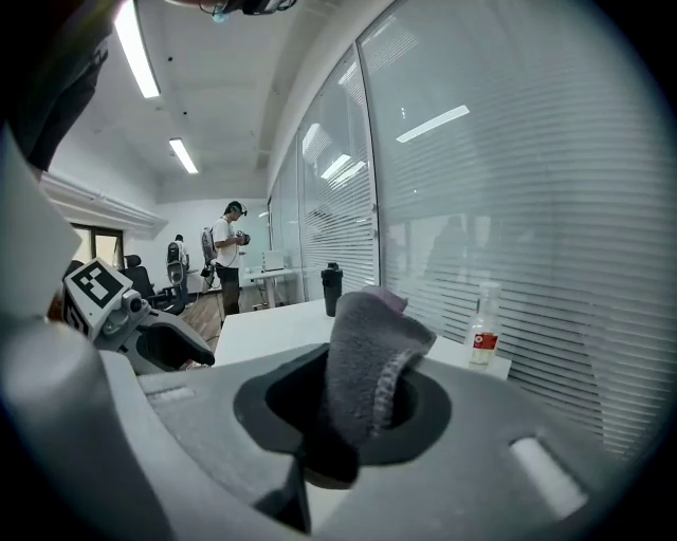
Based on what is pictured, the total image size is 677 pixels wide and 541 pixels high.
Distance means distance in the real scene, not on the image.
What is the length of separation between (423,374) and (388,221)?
0.57 meters

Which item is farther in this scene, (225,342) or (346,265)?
(346,265)

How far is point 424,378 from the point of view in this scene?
0.06 meters

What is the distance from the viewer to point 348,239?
831 mm

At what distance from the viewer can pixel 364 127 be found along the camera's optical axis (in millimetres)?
615

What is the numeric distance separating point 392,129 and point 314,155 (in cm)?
85.1

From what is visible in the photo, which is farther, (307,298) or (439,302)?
(307,298)

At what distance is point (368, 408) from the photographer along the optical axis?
0.211ft

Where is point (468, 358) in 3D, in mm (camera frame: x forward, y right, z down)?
(231, 238, 175)

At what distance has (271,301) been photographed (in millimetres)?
1981

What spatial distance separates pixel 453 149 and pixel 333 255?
79.7 centimetres

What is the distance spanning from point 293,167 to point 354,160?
4.251 ft

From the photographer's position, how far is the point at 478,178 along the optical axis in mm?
290

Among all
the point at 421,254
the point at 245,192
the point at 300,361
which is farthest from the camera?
the point at 245,192

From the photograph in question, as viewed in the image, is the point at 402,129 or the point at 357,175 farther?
the point at 357,175

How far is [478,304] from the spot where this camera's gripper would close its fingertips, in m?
0.27

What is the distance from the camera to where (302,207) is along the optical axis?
1457 millimetres

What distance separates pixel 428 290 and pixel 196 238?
4542mm

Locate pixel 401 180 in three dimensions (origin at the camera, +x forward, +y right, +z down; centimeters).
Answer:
(49.4, 20.5, -29.8)

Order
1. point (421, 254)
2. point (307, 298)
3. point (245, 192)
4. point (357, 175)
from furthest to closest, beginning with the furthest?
point (245, 192)
point (307, 298)
point (357, 175)
point (421, 254)

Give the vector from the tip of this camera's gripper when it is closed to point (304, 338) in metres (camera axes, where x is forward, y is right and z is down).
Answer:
(0.355, -0.110, 0.170)

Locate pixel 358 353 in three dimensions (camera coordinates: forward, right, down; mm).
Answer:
(85, 9, 50)

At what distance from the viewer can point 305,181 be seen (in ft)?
4.40

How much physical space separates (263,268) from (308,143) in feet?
5.36

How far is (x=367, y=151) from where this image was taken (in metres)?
0.61

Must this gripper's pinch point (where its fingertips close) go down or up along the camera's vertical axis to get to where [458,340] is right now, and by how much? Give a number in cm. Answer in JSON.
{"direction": "down", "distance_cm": 16.3}

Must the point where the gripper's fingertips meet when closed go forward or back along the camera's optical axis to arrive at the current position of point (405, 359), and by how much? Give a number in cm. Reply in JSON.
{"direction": "back", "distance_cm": 3.0}
